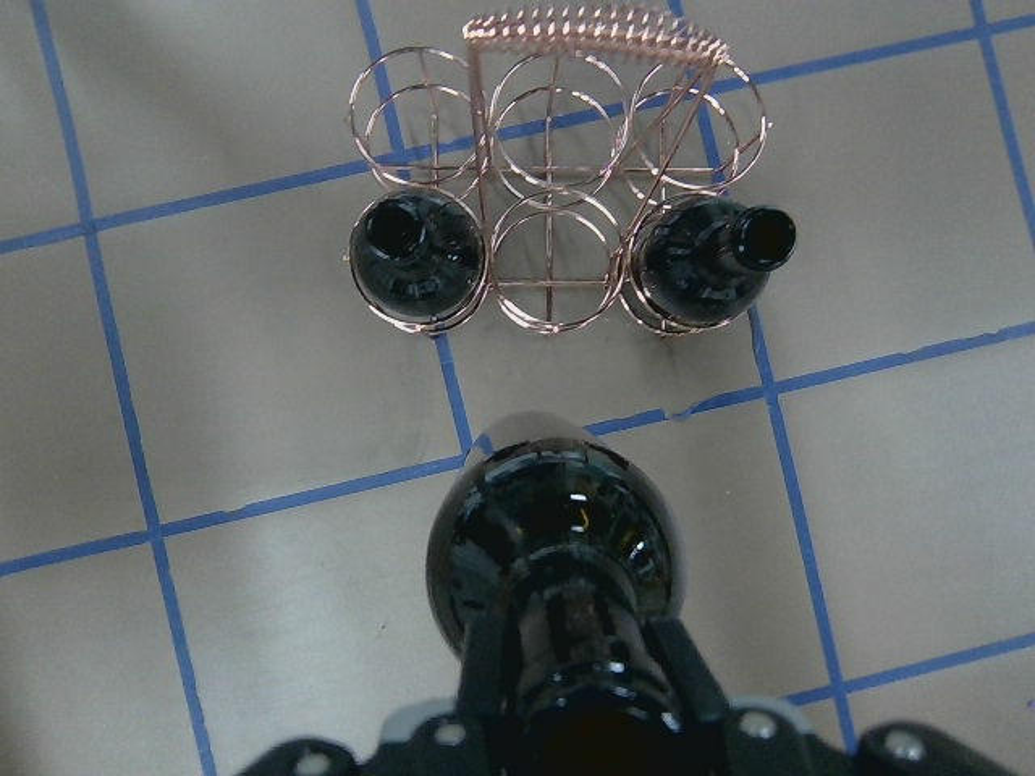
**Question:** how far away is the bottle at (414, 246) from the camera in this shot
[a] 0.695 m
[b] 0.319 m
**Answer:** [b] 0.319 m

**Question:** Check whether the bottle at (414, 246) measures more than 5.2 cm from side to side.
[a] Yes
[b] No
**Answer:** [a] Yes

